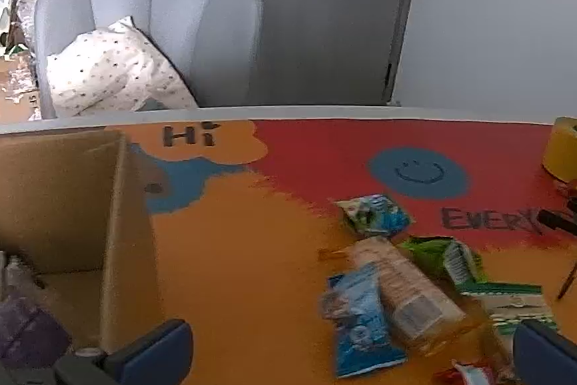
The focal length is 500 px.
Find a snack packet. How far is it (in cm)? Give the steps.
Position in the image: (368, 214)
Edges: (343, 216), (407, 214)
Size in the image = sqrt((407 - 343)^2 + (216 - 214)^2) = 64 px
Actual size: about 4.9 cm
Depth = focal length * actual size / size in the image = 500 * 4.9 / 64 = 38.3 cm
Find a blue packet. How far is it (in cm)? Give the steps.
Position in the image: (350, 305)
Edges: (340, 274), (373, 370)
Size in the image = sqrt((373 - 340)^2 + (370 - 274)^2) = 102 px
Actual size: about 5.8 cm
Depth = focal length * actual size / size in the image = 500 * 5.8 / 102 = 28.4 cm
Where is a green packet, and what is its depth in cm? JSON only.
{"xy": [439, 257], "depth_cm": 33.6}
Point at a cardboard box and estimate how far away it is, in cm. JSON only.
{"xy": [54, 199], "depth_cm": 25.2}
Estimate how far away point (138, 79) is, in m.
0.879
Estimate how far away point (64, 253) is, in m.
0.274
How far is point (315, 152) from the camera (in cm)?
47.0
